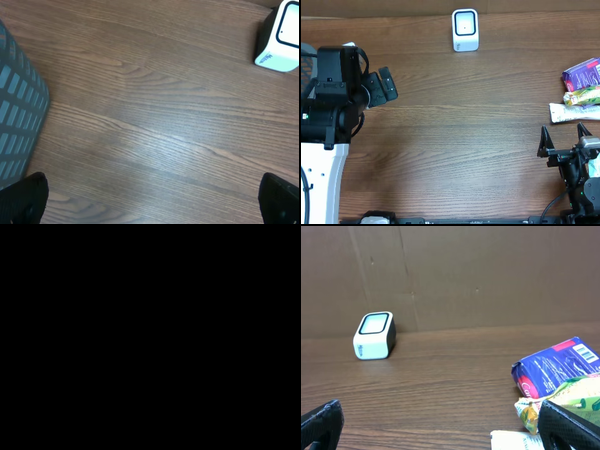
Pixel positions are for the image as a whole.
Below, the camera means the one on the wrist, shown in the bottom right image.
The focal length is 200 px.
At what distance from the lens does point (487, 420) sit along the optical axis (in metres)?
0.31

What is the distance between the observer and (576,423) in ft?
0.24

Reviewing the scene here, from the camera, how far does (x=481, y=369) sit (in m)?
0.43

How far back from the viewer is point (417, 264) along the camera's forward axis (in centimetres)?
57.2

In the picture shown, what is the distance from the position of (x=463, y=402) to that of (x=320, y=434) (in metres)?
0.29

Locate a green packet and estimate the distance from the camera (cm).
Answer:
(591, 397), 22.9 cm

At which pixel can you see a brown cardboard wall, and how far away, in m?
(491,269), 0.562 m

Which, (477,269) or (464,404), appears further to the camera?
(477,269)

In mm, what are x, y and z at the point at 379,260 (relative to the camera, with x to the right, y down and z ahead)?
(-208, -226, 574)

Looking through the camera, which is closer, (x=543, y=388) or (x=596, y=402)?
(x=596, y=402)

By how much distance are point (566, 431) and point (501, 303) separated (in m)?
0.55

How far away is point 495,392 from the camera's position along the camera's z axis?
36.3 centimetres

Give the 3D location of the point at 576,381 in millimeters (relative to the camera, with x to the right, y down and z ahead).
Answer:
(151, 53, 249)

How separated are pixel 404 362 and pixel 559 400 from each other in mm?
343

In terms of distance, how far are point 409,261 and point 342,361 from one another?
33.1 cm

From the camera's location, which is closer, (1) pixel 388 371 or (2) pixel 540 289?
(1) pixel 388 371

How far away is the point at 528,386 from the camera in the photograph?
301mm

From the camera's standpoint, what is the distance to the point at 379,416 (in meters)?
0.34

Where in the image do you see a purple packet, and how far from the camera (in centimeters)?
[559, 366], 30.3 centimeters

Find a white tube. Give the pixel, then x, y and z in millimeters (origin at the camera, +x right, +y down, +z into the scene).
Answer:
(515,440), at (82, 129, 258)

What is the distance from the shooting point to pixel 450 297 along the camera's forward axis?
1.985 feet
